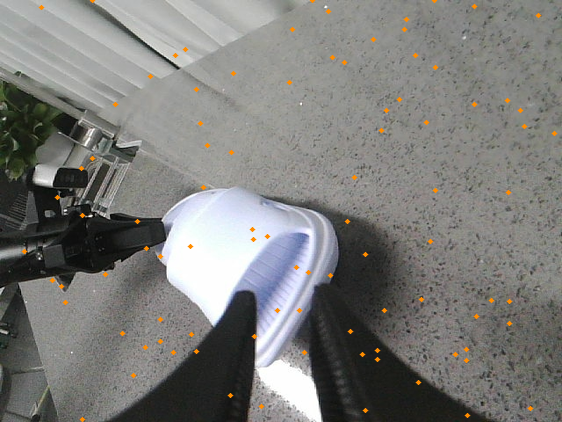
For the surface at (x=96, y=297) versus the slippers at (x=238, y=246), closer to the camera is the slippers at (x=238, y=246).
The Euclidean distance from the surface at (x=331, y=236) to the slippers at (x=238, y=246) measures 2 inches.
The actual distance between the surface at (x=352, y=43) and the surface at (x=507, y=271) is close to 12 inches.
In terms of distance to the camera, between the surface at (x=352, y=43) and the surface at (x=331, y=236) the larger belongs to the surface at (x=352, y=43).
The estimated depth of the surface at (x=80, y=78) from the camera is 52 inches.
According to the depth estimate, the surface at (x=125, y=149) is 41 inches from the camera.
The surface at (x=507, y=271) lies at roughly 9 inches from the camera.
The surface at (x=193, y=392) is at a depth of 3 inches.
